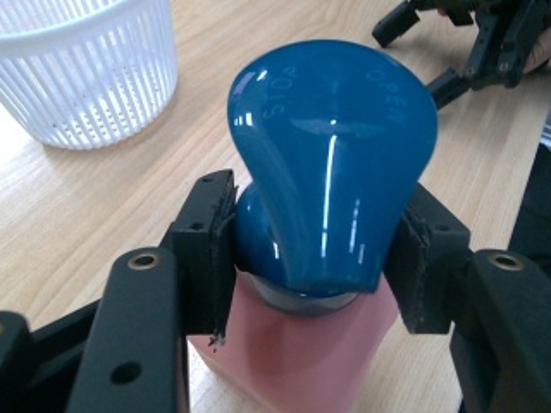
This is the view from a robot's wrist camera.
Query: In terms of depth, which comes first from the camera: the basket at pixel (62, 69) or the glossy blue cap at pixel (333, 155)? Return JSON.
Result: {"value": "glossy blue cap"}
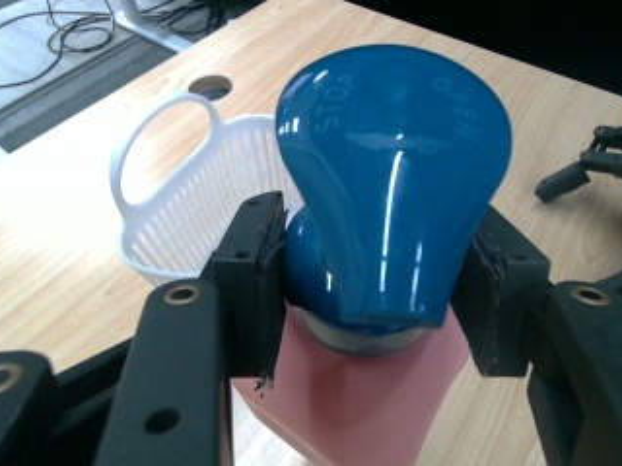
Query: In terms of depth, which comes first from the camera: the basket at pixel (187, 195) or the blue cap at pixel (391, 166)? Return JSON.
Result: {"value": "blue cap"}
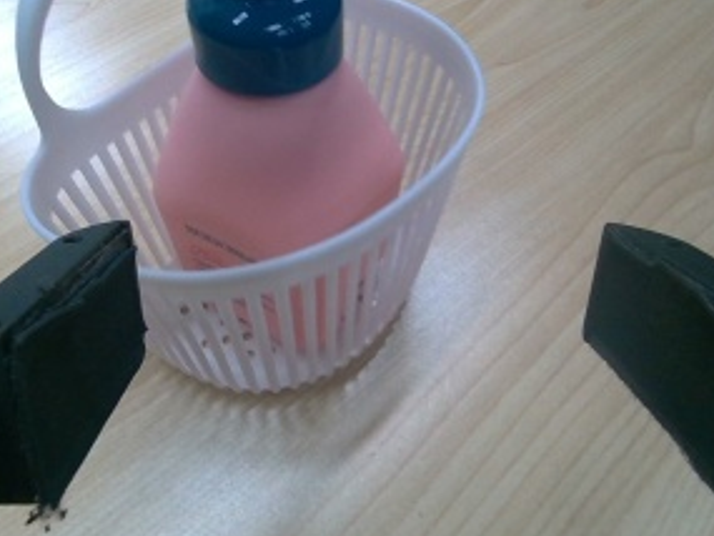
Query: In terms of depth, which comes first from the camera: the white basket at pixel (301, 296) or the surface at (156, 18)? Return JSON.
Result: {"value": "white basket at pixel (301, 296)"}
